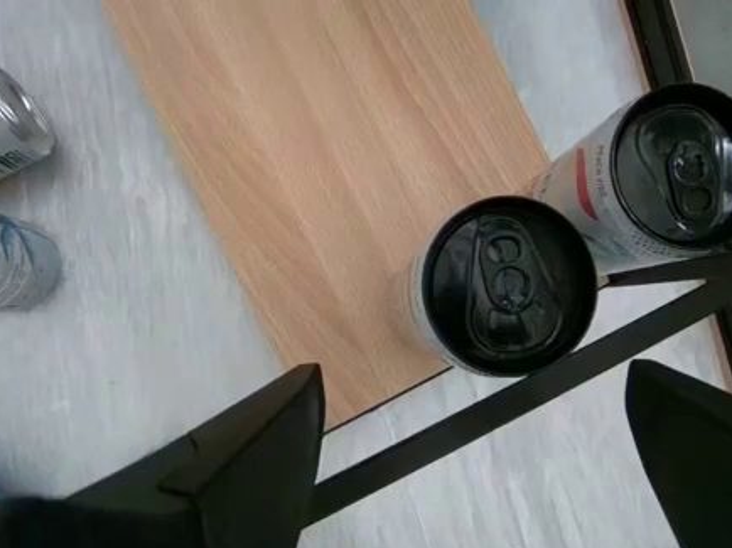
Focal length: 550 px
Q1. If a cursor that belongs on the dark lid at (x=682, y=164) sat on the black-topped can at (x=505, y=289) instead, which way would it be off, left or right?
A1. Left

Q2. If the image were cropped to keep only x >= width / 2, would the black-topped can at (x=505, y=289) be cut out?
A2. No

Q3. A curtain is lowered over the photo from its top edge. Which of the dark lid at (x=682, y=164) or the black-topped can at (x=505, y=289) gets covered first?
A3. The dark lid

